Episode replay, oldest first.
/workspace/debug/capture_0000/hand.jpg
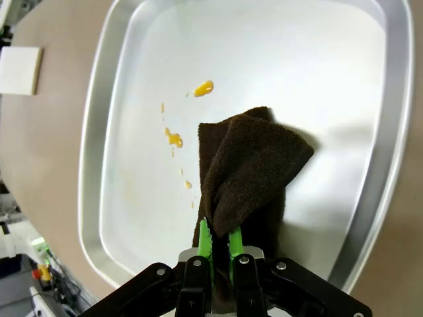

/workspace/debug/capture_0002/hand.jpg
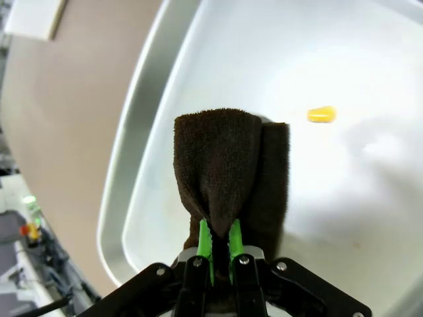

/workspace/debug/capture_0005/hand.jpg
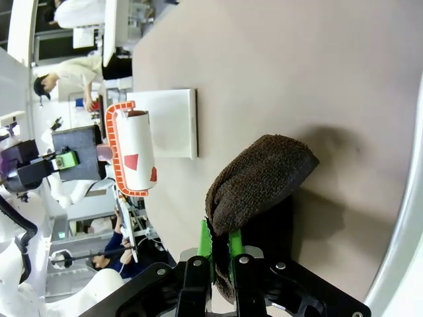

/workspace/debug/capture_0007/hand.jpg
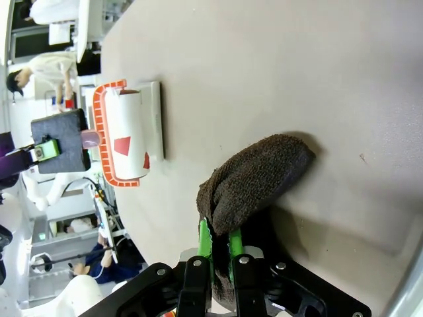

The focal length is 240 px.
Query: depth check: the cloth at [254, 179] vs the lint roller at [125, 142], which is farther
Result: lint roller
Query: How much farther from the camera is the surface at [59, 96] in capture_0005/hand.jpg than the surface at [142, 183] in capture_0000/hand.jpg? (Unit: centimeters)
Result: 445.4
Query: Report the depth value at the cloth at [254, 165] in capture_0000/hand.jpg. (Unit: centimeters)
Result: 13.4
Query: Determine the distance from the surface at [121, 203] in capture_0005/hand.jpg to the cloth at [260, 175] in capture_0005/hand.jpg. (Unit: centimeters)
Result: 239.6
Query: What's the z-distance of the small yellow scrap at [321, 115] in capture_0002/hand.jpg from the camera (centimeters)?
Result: 13.9
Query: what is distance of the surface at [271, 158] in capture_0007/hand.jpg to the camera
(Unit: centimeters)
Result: 12.4
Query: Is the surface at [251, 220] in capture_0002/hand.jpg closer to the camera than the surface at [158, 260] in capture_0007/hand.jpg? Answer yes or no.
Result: yes
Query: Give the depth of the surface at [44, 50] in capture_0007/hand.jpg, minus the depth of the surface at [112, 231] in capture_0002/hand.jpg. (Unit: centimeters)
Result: 394.8
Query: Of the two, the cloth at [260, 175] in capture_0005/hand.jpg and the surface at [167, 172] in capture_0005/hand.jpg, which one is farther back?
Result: surface at [167, 172] in capture_0005/hand.jpg
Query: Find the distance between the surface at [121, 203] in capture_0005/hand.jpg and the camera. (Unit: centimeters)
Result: 229.8
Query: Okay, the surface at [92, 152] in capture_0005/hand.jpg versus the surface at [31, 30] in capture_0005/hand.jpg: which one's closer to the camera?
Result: surface at [92, 152] in capture_0005/hand.jpg
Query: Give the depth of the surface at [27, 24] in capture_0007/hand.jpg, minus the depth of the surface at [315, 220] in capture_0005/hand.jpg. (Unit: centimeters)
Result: 350.2
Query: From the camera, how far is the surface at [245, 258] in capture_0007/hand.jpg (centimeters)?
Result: 9.9
